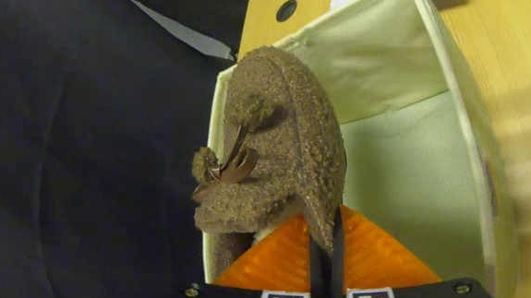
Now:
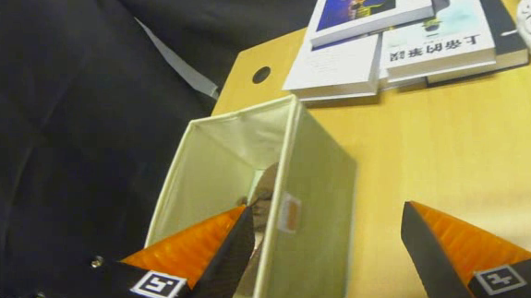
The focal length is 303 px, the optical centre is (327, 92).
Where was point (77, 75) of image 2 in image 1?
[67, 70]
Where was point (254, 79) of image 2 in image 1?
[278, 18]
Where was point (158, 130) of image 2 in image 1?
[175, 108]
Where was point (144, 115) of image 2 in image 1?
[157, 97]
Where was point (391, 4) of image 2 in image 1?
out of view
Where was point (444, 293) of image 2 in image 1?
on the gripper
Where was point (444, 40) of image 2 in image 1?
out of view
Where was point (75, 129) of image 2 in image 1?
[80, 133]
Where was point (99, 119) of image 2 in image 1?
[105, 114]
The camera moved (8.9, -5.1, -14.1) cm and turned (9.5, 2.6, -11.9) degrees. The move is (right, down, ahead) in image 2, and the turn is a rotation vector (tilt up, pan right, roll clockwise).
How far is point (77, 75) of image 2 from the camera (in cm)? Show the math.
Same point in image 1: (67, 70)
Lens distortion: too large to triangulate
Depth ~ 68.4 cm
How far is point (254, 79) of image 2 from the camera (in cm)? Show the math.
Same point in image 1: (278, 18)
Lens distortion: too large to triangulate
Depth ~ 75.1 cm
